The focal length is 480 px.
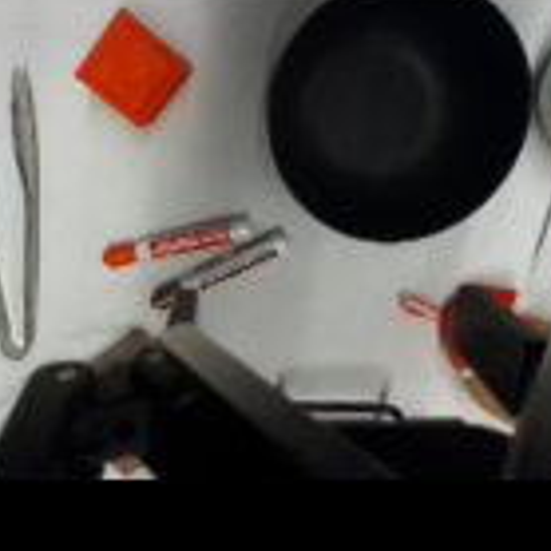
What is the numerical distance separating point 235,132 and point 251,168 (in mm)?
31

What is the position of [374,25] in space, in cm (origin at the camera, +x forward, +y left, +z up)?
(34.7, -7.3, 18.5)

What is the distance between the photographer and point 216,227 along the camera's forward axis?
1.271 feet

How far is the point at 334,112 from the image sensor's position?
37.3 centimetres

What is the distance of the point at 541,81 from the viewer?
0.379 m

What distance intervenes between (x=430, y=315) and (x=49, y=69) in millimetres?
375

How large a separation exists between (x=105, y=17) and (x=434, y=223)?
0.947 feet

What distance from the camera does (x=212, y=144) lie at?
37.4 cm

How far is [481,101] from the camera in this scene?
1.172 feet

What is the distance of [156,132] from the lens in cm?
36.5

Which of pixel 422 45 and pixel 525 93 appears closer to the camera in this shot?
pixel 525 93

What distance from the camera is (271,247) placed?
0.395 metres

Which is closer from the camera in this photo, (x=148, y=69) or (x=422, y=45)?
(x=148, y=69)

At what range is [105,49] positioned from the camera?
0.974 feet

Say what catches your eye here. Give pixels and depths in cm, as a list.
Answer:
- bowl [398,109]: 37.8 cm
- cube [132,65]: 30.2 cm

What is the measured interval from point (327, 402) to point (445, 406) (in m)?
0.112

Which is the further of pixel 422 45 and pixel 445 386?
pixel 445 386

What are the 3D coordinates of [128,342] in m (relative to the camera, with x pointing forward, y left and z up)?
(0.416, 0.129, -0.059)
